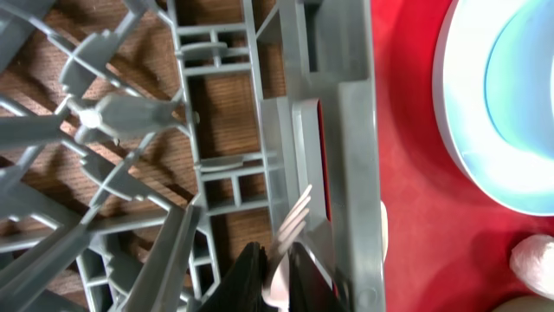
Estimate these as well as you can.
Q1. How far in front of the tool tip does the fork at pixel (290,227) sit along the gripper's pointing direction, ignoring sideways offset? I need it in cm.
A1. 0.7 cm

